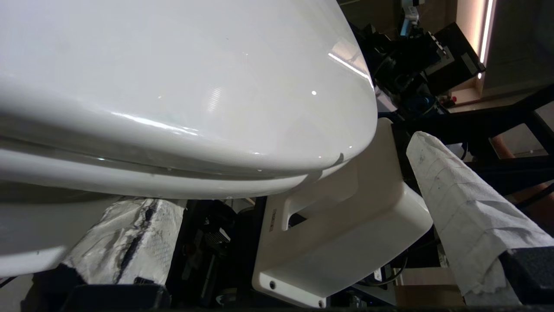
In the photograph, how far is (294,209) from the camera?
43.2 cm

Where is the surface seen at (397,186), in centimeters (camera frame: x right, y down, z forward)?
(11.9, 2.6, 28.2)

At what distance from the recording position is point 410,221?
0.280 m

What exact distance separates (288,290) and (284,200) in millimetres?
131

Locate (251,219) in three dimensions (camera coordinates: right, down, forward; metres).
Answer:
(-0.049, 0.104, 0.502)

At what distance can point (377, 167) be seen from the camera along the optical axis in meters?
0.316

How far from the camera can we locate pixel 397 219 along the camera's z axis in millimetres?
281

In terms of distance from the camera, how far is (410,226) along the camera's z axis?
11.17 inches

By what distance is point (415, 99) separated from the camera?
1.967 feet

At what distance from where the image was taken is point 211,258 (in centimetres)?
63.8

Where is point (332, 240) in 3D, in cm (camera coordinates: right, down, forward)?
(6.1, 9.1, 32.3)

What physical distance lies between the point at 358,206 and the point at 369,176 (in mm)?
37

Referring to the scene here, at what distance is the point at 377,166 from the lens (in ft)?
1.041

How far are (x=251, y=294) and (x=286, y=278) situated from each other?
6.0 cm

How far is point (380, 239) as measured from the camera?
0.307 meters
